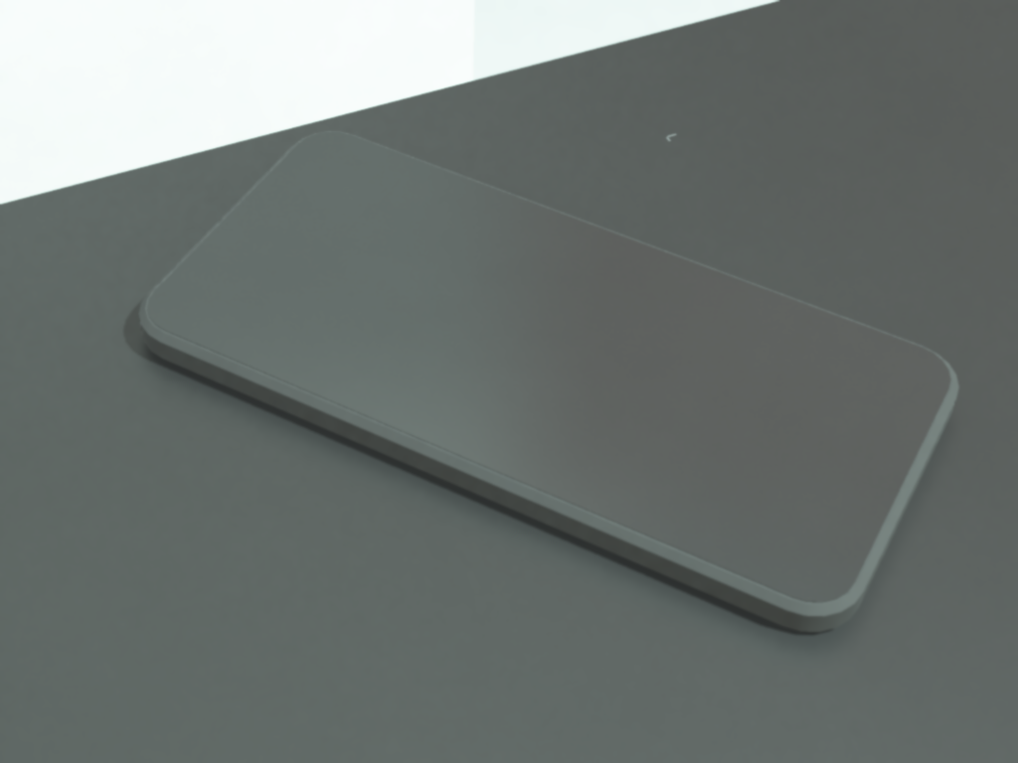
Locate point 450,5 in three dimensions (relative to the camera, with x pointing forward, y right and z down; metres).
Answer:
(0.884, -0.029, -0.190)

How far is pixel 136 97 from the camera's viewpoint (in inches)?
33.00

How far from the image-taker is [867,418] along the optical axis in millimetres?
353

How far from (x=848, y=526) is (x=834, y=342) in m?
0.049

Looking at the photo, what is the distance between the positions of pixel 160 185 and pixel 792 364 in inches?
6.00

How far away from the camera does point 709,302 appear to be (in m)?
0.374

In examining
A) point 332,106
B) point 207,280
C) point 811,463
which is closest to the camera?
point 811,463

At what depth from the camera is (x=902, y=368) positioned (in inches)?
14.29

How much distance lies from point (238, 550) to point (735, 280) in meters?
0.123

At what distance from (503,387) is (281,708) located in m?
0.082

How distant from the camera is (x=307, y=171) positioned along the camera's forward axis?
39.9 centimetres

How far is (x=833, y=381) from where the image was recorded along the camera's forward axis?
1.180 ft

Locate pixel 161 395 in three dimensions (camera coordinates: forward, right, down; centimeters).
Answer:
(36.2, -7.2, 0.3)

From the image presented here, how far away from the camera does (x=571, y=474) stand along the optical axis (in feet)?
1.116

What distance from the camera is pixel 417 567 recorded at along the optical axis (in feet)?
1.095

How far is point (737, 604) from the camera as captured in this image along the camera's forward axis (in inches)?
12.91

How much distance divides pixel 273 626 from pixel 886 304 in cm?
15.5

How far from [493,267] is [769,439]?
0.240ft

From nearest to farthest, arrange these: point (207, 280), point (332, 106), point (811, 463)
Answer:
point (811, 463), point (207, 280), point (332, 106)

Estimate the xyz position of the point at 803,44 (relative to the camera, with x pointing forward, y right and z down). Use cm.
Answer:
(45.3, 7.6, -8.7)

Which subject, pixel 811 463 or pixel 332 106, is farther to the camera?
pixel 332 106

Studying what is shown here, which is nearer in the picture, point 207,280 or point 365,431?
point 365,431
